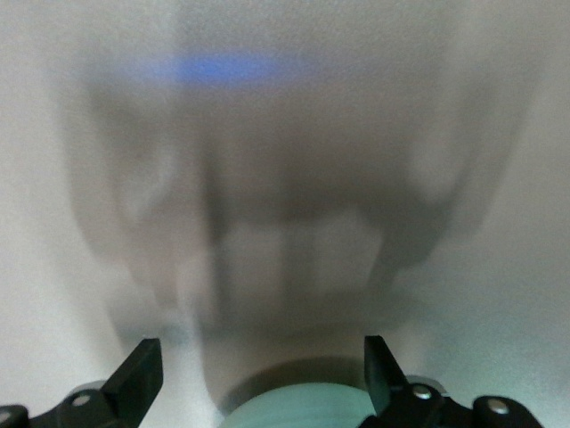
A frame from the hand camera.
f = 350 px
- depth to pixel (534, 308): 16.9 cm
- measured depth of pixel (13, 215): 12.9 cm
- depth at pixel (82, 34): 10.0 cm
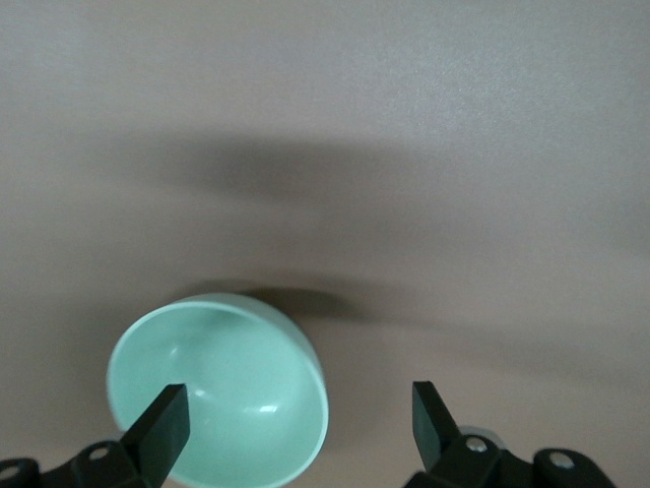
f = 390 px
- depth to pixel (585, 440): 27.3 cm
- measured depth of pixel (341, 136): 23.4 cm
- depth at pixel (287, 454): 25.3 cm
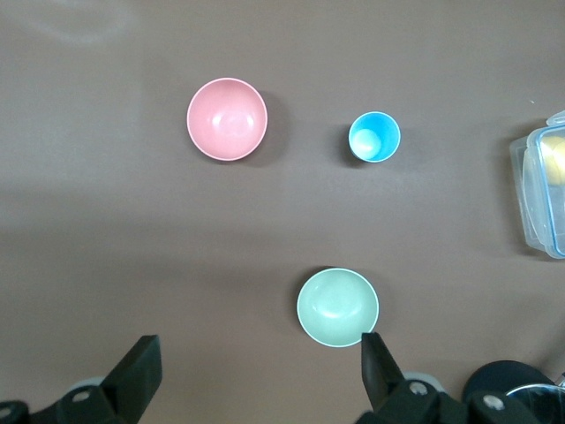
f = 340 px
- depth to pixel (84, 346): 66.5 cm
- measured depth of pixel (462, 198): 59.5 cm
- depth at pixel (253, 185): 62.2 cm
